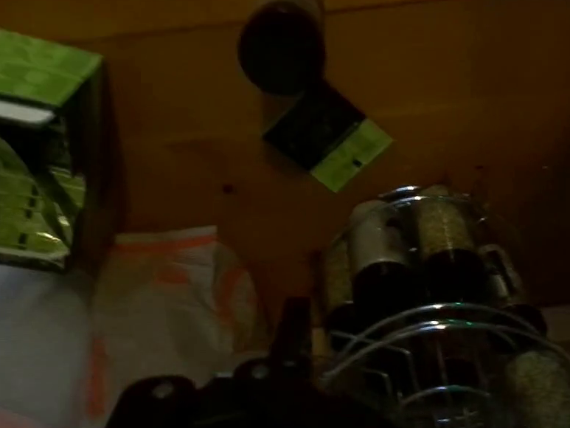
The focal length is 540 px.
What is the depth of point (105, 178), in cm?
41.5
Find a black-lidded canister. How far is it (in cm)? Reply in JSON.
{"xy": [282, 52], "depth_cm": 27.5}
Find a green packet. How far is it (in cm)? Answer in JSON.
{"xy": [14, 88], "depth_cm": 30.6}
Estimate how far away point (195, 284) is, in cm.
42.1
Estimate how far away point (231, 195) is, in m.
0.441
